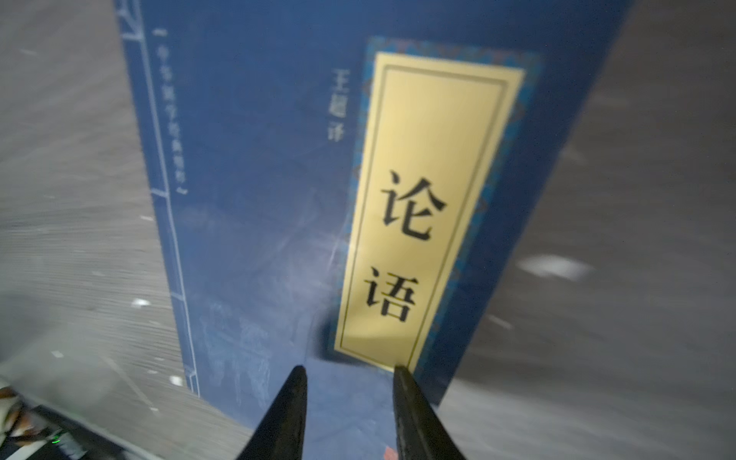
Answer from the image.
I need to point straight at the yellow title label at pixel column 441, row 102. How much left/right, how much up/down in mm? A rough figure will do. Answer: 18 millimeters right, 86 millimeters up
